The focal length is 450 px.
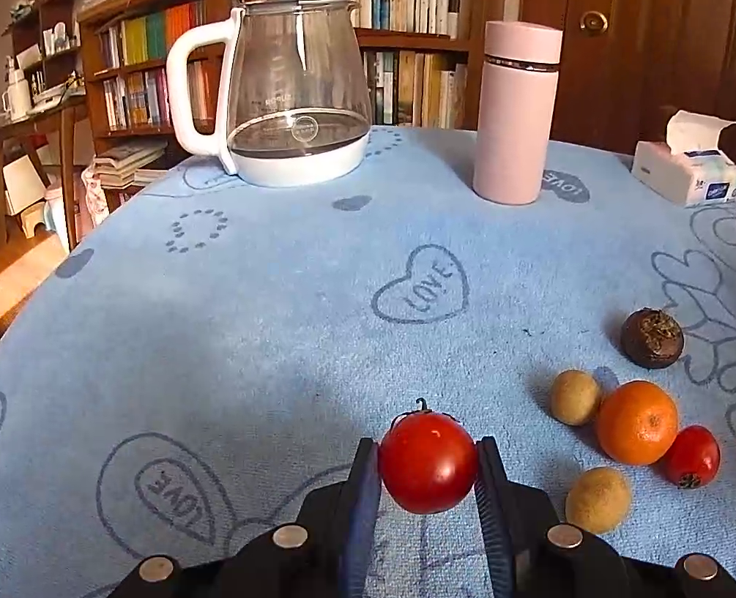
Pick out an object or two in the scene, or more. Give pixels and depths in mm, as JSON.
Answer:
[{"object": "tomato", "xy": [428, 462], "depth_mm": 104}]

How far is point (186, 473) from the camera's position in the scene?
178mm

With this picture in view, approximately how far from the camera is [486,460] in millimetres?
102

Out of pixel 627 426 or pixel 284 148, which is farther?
pixel 284 148

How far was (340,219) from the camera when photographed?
1.149ft

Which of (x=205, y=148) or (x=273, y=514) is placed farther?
(x=205, y=148)

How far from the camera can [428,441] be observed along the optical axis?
10.6cm

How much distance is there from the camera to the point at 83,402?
0.677 feet

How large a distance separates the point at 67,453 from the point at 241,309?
0.436ft

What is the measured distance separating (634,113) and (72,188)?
2124 mm

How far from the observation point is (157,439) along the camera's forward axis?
193 mm

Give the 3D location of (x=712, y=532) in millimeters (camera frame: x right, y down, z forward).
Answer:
(150, 102, 135)

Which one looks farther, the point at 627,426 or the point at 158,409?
the point at 158,409

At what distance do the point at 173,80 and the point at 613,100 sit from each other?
110.5 centimetres

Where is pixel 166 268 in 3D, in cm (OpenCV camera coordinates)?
(-14.4, -2.3, 29.8)

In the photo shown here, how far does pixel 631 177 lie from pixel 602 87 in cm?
76.3

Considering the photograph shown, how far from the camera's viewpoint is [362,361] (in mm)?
232

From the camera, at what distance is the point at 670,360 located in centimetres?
21.1
